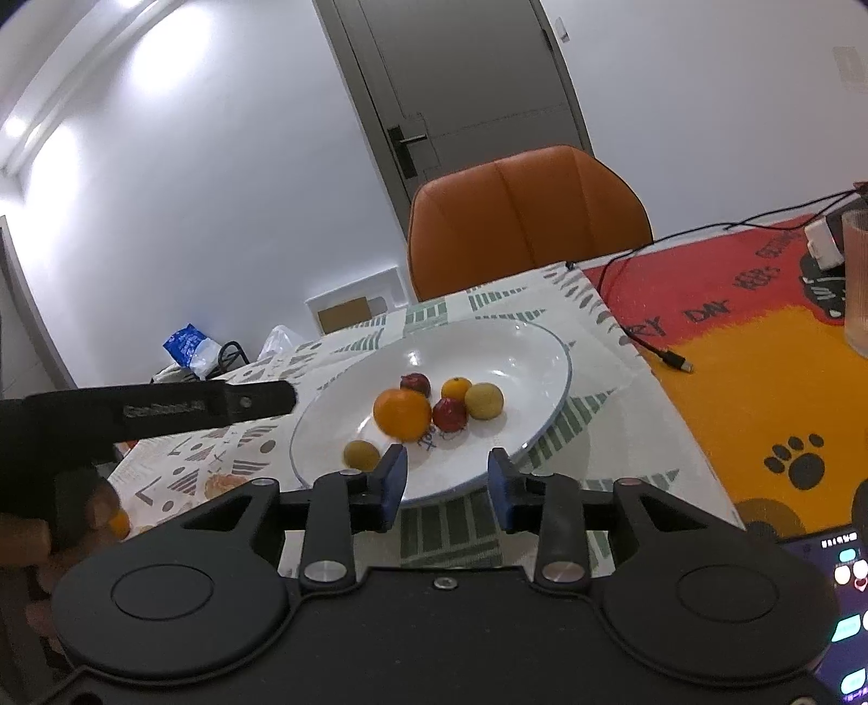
Is the yellow-green fruit at (483, 400) wider than 6.6 cm in width? True or false?
false
For the dark red wrinkled fruit at (411, 378) to reach the location of the yellow-green fruit at (483, 400), what distances along the camera's left/right, up/down and forward/back are needed? Report lengths in centimetres.
right 5.5, then down 1.2, then back 6.1
How must the white plate at (516, 356) translate in the camera frame (left/right, up/down, forward/back) to arrive where the yellow-green fruit at (483, 400) is? Report lengths in centimetres.
left 3.0, then down 3.1, then back 3.6
